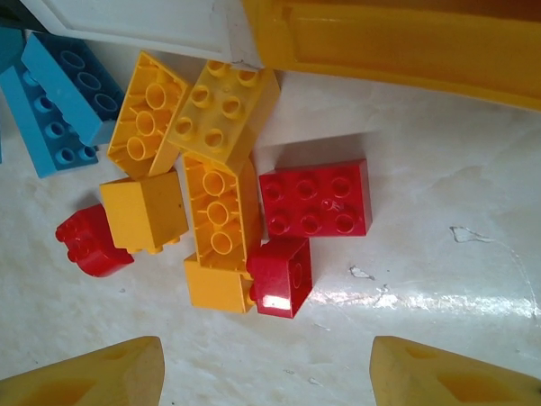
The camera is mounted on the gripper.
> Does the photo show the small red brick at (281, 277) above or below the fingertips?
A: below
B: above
B
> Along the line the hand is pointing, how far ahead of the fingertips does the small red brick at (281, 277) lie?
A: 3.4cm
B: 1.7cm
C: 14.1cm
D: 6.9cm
D
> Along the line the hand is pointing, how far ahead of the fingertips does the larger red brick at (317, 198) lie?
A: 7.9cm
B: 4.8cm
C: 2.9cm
A
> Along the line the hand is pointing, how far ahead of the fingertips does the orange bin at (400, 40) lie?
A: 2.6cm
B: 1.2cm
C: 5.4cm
C
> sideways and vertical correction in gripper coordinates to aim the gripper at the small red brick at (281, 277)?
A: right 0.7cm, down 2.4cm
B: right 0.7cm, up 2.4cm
A
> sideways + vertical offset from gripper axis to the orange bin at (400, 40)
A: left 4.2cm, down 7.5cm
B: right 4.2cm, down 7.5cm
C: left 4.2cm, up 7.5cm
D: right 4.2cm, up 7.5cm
D
